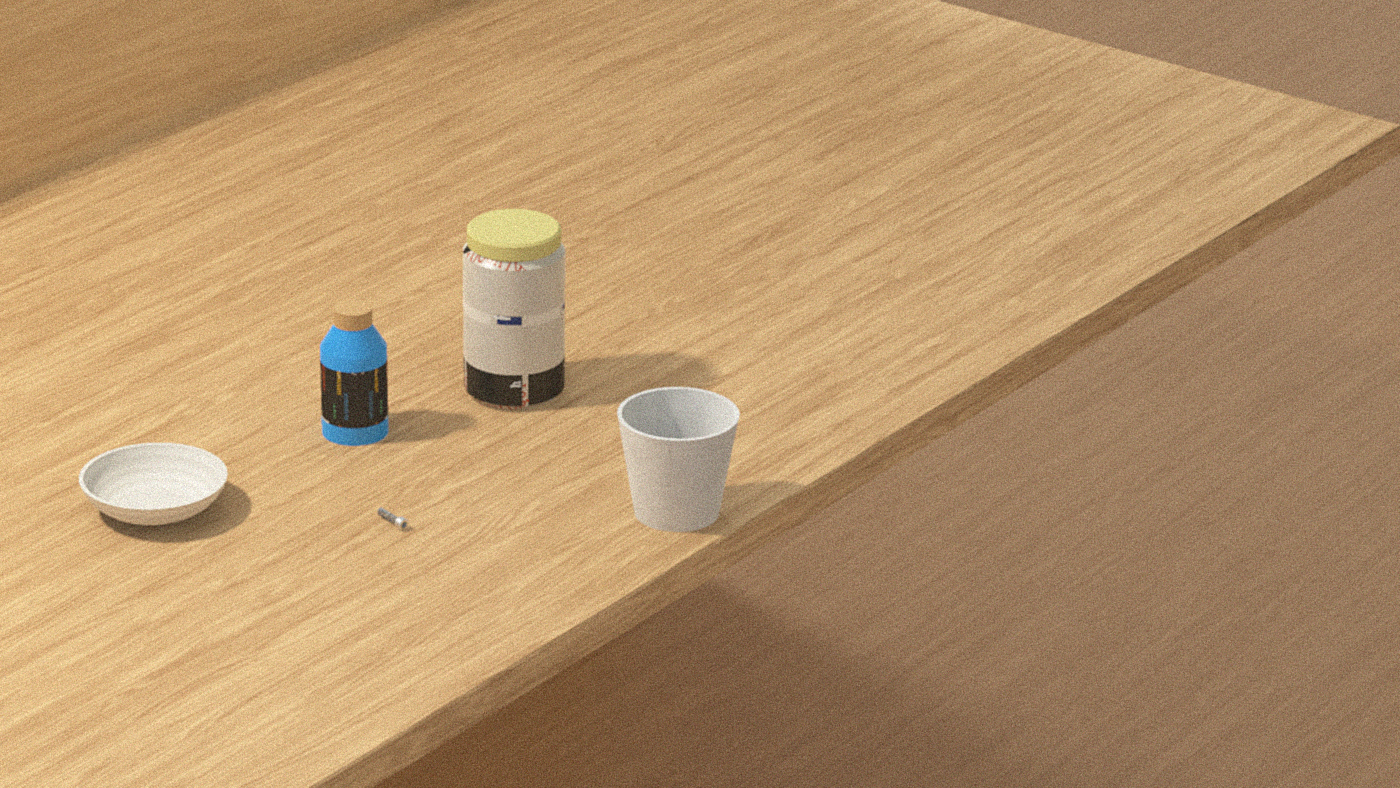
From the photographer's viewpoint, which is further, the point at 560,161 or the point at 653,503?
the point at 560,161

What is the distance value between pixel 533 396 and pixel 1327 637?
1479mm

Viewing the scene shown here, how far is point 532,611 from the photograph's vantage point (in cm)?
297.1

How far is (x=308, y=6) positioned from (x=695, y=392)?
93.1 centimetres

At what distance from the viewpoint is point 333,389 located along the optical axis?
3.188 m

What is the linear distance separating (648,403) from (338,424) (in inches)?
10.03

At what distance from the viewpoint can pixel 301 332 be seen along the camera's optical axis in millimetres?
3389

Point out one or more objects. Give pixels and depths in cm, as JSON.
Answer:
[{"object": "bottle", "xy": [354, 377], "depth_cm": 317.9}, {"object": "bowl", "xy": [153, 482], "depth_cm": 313.1}]

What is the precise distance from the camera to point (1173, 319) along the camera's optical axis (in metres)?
5.205

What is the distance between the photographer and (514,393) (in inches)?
128.09

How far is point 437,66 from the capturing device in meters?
3.929

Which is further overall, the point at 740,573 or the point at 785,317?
the point at 740,573

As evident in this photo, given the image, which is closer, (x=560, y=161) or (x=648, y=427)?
(x=648, y=427)

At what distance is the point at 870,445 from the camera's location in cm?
322.1

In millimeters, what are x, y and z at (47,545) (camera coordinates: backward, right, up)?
(-3049, -478, -111)

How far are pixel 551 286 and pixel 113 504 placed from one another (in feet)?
1.304

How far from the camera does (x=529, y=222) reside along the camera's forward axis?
3243mm

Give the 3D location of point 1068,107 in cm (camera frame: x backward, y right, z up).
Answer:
(-386.3, 34.2, 26.6)
